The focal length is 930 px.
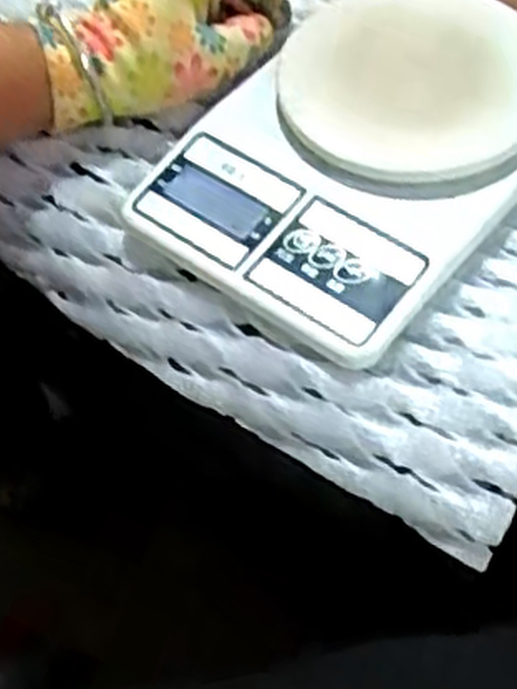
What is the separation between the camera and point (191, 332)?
17.59 inches

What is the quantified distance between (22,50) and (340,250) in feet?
0.601

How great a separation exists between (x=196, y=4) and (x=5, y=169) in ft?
0.426

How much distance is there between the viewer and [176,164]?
473mm

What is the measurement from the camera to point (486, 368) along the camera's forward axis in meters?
0.403

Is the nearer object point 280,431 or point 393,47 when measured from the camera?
point 280,431

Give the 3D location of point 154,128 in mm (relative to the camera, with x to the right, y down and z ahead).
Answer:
(-54, -113, 515)

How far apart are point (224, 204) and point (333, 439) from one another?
0.128 meters

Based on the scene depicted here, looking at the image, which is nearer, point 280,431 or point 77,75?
point 280,431

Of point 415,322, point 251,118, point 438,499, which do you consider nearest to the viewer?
point 438,499

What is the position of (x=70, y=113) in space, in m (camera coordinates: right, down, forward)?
(-0.092, -0.113, 0.488)

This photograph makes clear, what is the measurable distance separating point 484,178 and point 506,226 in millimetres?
30

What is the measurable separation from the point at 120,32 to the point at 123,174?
0.068 meters

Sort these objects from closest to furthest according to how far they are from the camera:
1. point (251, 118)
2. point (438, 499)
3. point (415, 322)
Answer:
point (438, 499), point (415, 322), point (251, 118)

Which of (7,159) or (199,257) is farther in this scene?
(7,159)

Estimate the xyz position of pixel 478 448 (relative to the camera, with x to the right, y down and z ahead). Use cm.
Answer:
(9.2, 4.3, 38.4)

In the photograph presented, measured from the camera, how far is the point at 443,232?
1.373ft

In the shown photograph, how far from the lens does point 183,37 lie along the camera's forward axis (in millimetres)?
484

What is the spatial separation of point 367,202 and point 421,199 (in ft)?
0.083

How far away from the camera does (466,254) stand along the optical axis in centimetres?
42.8

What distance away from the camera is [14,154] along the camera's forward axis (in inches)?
20.14

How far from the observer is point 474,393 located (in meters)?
0.397

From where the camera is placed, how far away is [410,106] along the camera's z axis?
0.496 m
